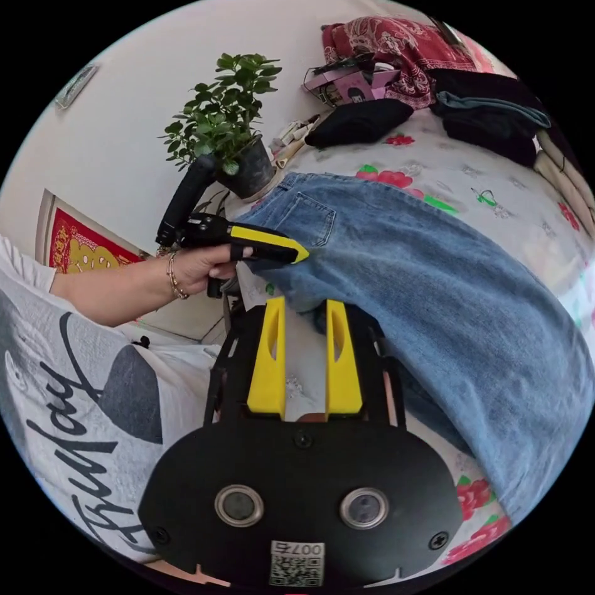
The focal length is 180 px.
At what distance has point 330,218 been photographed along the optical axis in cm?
28.3

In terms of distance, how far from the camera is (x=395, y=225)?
0.707 ft

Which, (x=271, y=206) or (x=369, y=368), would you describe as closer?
(x=369, y=368)

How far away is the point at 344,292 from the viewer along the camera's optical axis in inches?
8.27

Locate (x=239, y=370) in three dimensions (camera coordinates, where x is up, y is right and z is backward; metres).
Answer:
(-0.032, -0.025, -0.071)

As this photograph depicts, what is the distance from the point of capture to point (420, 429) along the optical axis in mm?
119

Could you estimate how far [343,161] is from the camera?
0.39 m

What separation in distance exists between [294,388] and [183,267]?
22.1 cm

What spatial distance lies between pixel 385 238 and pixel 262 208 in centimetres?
29.7

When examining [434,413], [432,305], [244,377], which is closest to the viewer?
[244,377]

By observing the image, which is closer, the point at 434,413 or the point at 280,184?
the point at 434,413

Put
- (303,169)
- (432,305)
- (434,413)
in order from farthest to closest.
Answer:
(303,169) > (432,305) > (434,413)

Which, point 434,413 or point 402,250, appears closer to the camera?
point 434,413

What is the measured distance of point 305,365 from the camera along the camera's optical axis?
221 mm

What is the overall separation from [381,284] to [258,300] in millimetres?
206

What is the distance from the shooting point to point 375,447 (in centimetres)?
3.9

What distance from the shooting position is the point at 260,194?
529 millimetres

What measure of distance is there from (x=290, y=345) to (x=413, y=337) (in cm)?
15.7

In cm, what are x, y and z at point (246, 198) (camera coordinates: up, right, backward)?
(34.8, -17.6, -55.2)

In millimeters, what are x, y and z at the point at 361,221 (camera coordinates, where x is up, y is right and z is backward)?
(117, 99, -250)

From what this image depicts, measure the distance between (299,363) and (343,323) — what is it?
0.506 ft

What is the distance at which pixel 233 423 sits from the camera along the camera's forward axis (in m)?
0.05

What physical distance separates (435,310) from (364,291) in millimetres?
85
